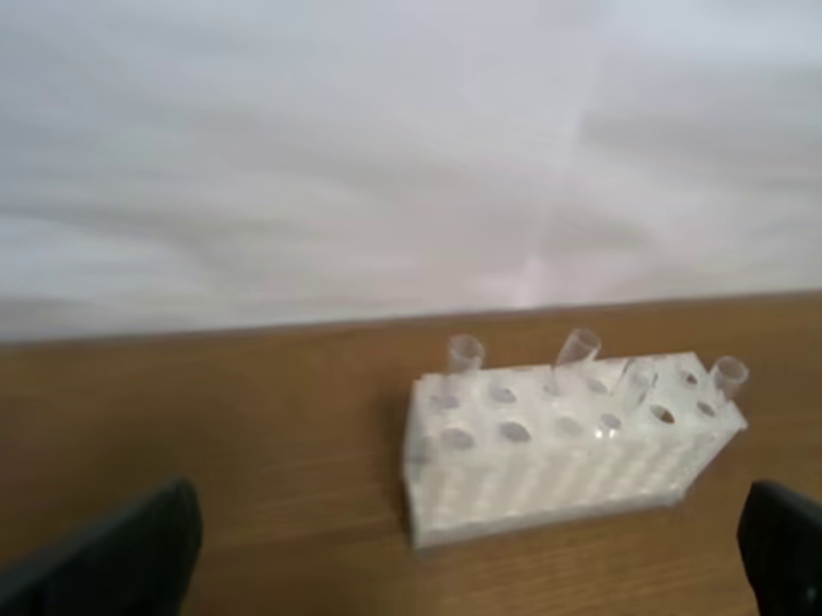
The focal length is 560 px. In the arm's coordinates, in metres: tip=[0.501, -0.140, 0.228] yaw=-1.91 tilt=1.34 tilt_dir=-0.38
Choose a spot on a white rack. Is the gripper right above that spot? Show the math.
White rack: at (564, 461)
Spot straight below the gripper: below the image
Gap right in the image ≈ 0.069 m
Gap up in the image ≈ 0.126 m
Image right, in the arm's axes = (cos(yaw), sin(yaw)) = (cos(-1.91), sin(-1.91)) = (-0.333, -0.943)
Image up, in the arm's axes = (-sin(yaw), cos(yaw)) = (0.943, -0.333)
Move = gap right × image right + gap up × image up = 0.069 × (-0.333, -0.943) + 0.126 × (0.943, -0.333) = (0.096, -0.107) m
New position = tip + move = (0.501, -0.140) + (0.096, -0.107) = (0.597, -0.247) m
Distance to move = √(0.096² + (-0.107)²) = 0.144 m
Lined up (within 0.02 m)? 0.144 ≥ 0.02, so no
